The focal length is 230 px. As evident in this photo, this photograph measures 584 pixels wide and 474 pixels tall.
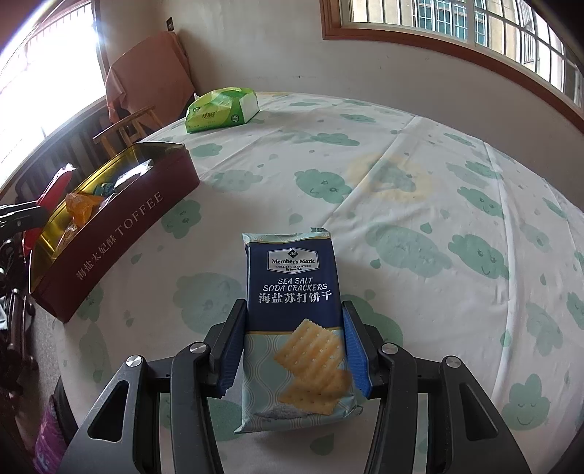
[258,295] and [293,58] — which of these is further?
[293,58]

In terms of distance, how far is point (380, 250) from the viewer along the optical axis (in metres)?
0.157

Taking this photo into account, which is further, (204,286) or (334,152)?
(334,152)

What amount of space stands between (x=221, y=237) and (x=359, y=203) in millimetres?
123

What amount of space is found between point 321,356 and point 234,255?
3.98 inches

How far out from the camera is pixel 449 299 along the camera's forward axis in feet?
0.406

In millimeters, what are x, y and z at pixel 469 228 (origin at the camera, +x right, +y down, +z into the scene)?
(165, -18, 162)

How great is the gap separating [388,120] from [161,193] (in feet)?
1.278

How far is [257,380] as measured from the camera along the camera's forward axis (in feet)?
0.289

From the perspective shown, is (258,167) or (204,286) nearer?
(204,286)

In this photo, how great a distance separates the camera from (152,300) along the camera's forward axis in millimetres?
144

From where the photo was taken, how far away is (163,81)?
1401 mm

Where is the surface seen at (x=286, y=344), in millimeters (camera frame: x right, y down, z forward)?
(-3, 46, 99)

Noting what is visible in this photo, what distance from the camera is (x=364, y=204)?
0.627 ft

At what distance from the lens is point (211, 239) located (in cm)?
17.9

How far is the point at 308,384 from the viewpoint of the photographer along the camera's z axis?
87mm

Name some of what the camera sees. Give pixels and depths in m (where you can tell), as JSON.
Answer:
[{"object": "cloud-print tablecloth", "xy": [401, 204], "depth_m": 0.188}, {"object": "blue soda cracker pack", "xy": [294, 291], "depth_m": 0.117}, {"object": "tin", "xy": [120, 229], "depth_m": 0.170}, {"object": "red packet", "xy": [54, 186]}]

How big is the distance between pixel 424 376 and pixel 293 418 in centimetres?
5.7
